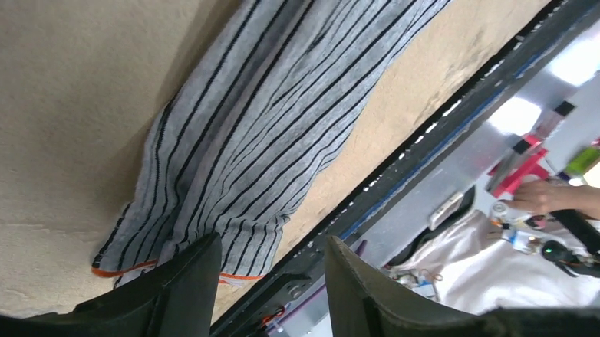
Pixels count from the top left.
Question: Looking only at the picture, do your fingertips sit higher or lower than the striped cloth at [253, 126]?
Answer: Lower.

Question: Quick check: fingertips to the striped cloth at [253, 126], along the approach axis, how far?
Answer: 13 mm.

